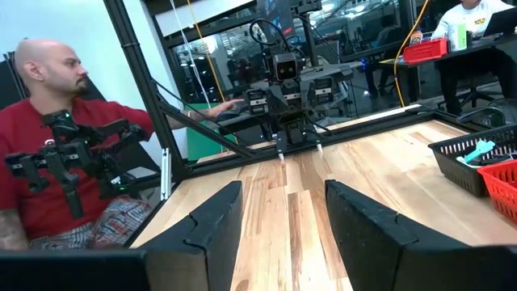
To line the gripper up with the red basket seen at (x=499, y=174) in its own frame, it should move 29.0 cm right and 9.5 cm down.
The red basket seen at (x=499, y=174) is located 36.7 cm from the end effector's fingertips.
